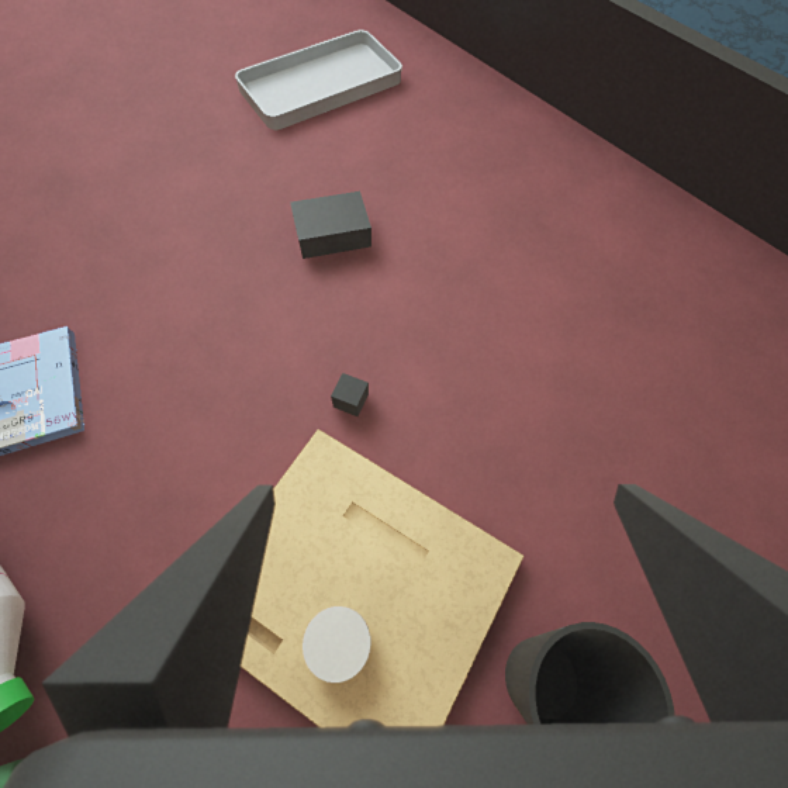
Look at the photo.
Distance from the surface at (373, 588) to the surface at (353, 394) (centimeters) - 13.4 cm
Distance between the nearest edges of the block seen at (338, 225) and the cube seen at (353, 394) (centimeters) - 13.3 cm
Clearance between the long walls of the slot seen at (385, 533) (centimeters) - 1.2 cm
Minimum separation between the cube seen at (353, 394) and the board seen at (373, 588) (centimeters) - 2.4 cm
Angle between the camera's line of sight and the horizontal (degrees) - 65°
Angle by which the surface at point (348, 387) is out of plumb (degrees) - 90°
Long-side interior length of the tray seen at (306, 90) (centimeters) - 16.5 cm
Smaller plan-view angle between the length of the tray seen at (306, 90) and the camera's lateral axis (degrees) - 33°
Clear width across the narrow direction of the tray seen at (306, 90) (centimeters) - 8.4 cm
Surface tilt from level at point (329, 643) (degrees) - 0°
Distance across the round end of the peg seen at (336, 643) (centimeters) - 3.9 cm
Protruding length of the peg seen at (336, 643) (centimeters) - 2.0 cm
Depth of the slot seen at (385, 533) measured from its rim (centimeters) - 0.3 cm
